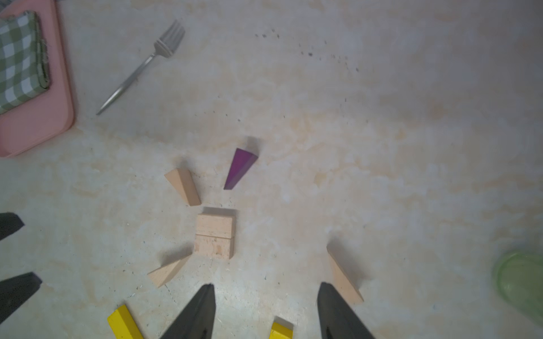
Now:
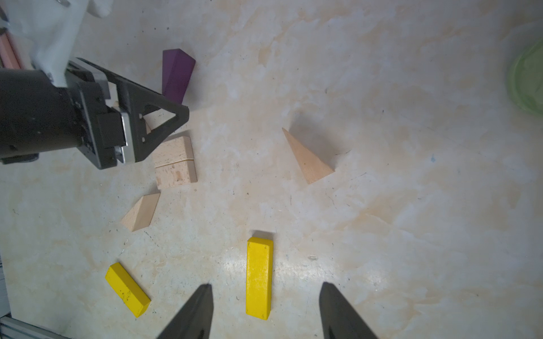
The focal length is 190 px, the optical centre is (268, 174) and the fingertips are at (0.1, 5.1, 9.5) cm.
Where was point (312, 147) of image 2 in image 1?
[343, 265]
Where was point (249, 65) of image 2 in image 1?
[305, 181]
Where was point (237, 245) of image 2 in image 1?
[257, 325]
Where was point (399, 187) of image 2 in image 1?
[406, 320]
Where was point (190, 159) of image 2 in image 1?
[232, 237]
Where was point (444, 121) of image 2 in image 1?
[446, 282]
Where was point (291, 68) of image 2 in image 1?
[340, 198]
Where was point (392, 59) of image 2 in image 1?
[418, 223]
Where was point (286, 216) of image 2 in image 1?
[310, 314]
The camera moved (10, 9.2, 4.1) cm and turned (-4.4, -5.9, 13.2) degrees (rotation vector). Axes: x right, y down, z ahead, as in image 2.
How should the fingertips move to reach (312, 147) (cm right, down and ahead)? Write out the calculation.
In image 1: (343, 265)
Lens distortion: small, but non-square pixels can throw off triangulation
Estimated depth ≈ 20.7 cm
Right of the camera = (x − centre x) × depth / focal length = (312 − 268) × 20.7 / 190 = 4.8 cm
Down from the camera = (y − centre y) × depth / focal length = (147 − 174) × 20.7 / 190 = -2.9 cm
Offset = (right, down, depth) − fingertips = (4.8, -2.9, 20.7) − (0.1, 5.1, 9.5) = (4.7, -8.0, 11.2) cm
Between the fingers? no
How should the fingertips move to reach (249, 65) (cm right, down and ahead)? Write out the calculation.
In image 1: (305, 181)
Lens distortion: small, but non-square pixels can throw off triangulation
Estimated depth ≈ 22.3 cm
Right of the camera ≈ -2.1 cm
Down from the camera ≈ -11.9 cm
Offset = (right, down, depth) − fingertips = (-2.1, -11.9, 22.3) − (0.1, 5.1, 9.5) = (-2.2, -17.0, 12.8) cm
Between the fingers? no
